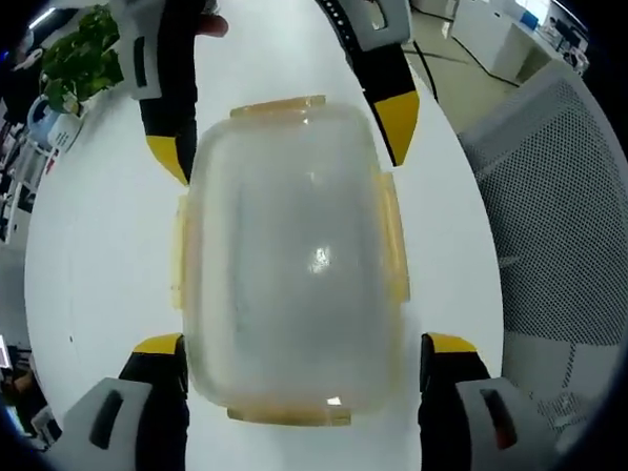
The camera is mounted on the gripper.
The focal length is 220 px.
Input: which one is more distant the spot at <414, 102> or the spot at <407, 219>
Output: the spot at <407, 219>
Input: Guess how far the spot at <411, 79> is from the lens. Round it.
Output: 0.07 m
Input: From the viewpoint of this shot, is the spot at <194, 110> under 0.06 m away? (Y/N)
Output: N
Input: How long would a straight line from the spot at <484, 177> to the spot at <420, 402> be? Round it.
Output: 0.23 m
